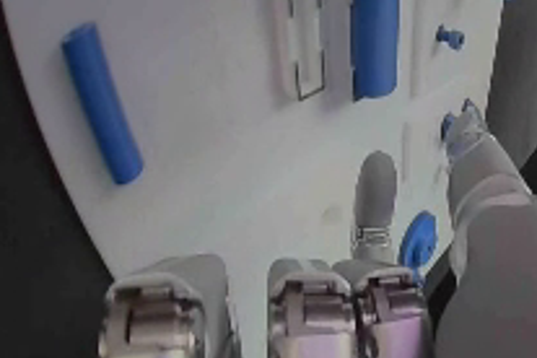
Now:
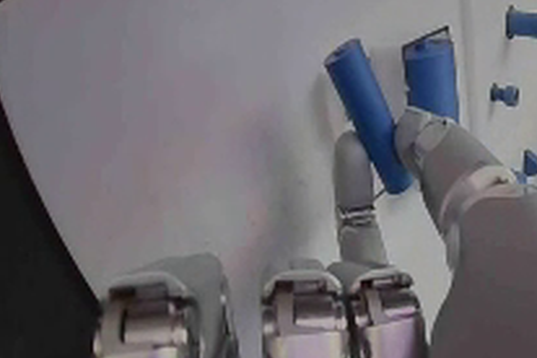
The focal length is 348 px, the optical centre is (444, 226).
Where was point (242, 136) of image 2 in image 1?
[192, 11]
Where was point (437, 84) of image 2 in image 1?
[380, 4]
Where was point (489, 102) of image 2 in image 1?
[433, 41]
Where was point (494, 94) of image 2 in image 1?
[440, 35]
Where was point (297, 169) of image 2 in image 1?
[237, 55]
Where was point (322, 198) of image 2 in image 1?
[258, 88]
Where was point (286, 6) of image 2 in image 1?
out of view
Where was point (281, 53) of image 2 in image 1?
out of view
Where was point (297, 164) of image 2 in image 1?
[238, 50]
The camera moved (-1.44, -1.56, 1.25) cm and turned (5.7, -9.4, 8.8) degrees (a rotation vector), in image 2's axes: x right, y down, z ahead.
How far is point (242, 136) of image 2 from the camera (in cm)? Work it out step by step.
Match in image 1: (192, 11)
Lens distortion: too large to triangulate
Depth ≈ 12.0 cm
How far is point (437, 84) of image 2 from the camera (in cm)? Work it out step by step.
Match in image 1: (380, 4)
Lens distortion: too large to triangulate
Depth ≈ 16.5 cm
